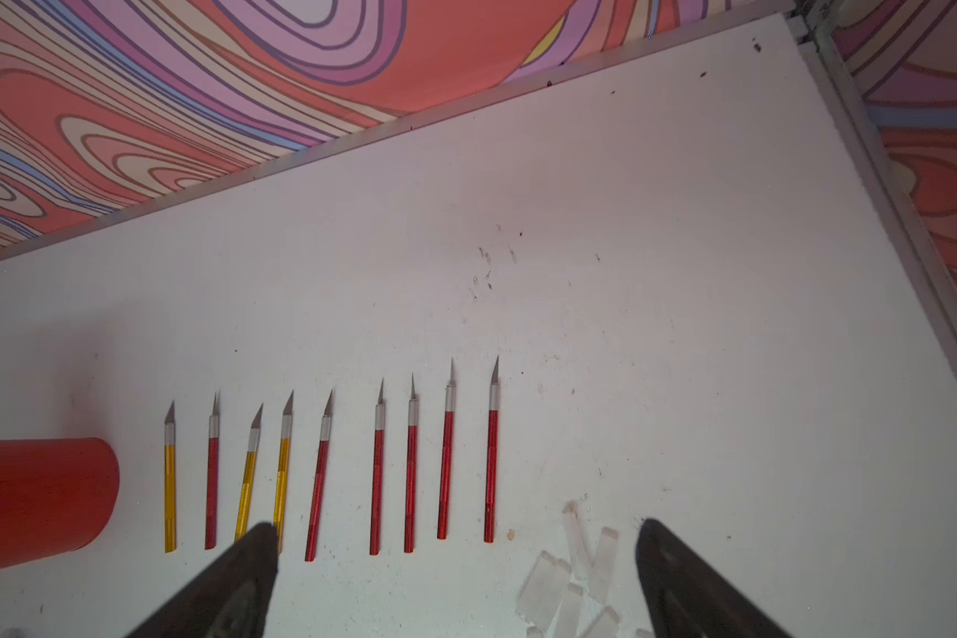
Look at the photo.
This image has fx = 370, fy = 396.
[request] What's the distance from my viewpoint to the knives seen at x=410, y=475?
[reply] 32.0 cm.
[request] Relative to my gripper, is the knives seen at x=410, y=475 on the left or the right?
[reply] Left.
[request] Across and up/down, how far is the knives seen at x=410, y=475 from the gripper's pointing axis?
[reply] 4.4 cm to the left, then 16.0 cm down.
